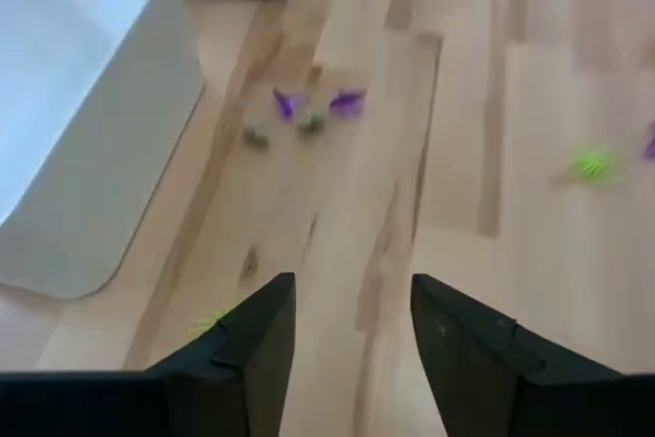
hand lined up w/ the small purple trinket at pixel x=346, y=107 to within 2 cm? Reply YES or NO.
NO
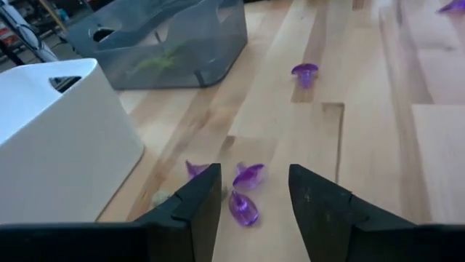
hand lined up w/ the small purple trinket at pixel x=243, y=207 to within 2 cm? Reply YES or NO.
NO
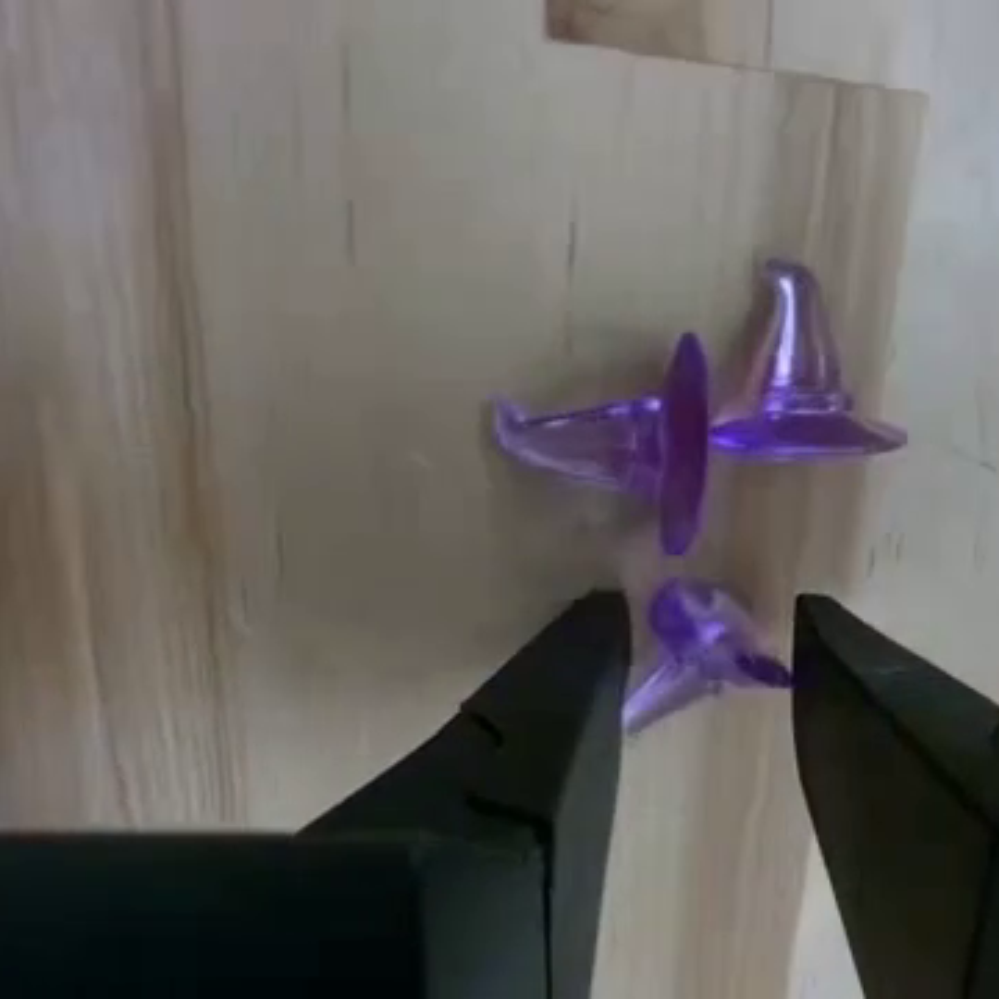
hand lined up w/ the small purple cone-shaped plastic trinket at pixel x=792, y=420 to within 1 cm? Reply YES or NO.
NO
